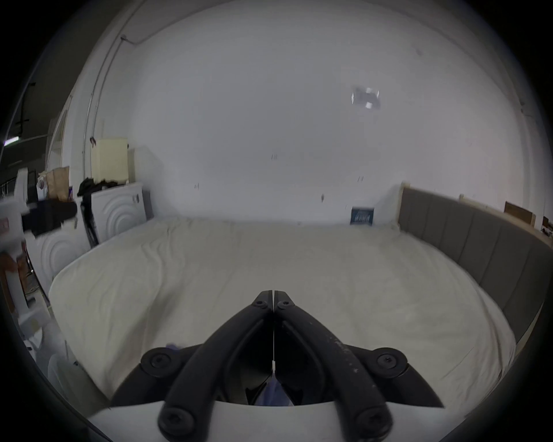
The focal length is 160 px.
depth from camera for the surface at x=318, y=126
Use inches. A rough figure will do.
38 in

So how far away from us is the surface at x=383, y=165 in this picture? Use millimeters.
970 mm

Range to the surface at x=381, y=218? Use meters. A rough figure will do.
1.08 m

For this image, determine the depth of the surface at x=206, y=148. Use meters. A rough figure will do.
1.11 m

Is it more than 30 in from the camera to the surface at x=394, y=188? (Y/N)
Y

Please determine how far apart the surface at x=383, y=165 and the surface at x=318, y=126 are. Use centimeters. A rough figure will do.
54 cm

